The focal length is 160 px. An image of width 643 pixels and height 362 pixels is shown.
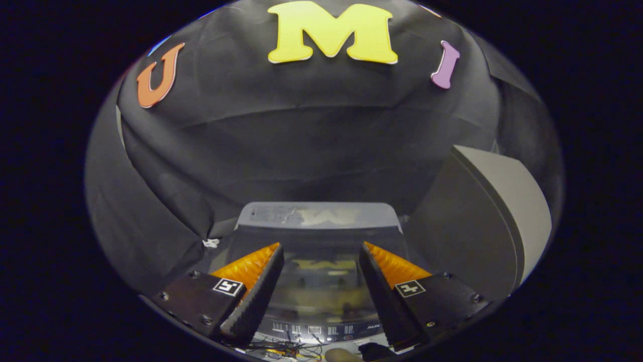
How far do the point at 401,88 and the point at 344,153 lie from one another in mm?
324

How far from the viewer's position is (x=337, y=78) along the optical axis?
1.116 feet

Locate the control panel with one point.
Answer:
(321, 330)

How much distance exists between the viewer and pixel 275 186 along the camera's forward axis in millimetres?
646

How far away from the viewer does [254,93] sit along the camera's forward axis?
34.4 cm

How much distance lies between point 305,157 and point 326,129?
0.139m

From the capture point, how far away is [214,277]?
0.219ft

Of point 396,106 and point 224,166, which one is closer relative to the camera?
point 396,106

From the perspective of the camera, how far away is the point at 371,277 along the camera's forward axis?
0.104 meters

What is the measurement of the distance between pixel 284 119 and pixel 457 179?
45.7cm

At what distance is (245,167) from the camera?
0.557 m

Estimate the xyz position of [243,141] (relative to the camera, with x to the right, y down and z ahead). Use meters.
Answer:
(-0.270, -0.157, 0.466)

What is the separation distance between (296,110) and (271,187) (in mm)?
383

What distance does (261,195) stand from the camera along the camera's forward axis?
2.246 feet

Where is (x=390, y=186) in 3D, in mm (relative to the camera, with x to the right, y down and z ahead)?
(293, 18, 702)

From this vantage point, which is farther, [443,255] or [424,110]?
[424,110]

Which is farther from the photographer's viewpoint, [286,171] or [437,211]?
[286,171]

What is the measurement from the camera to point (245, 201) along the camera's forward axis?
70.7 cm
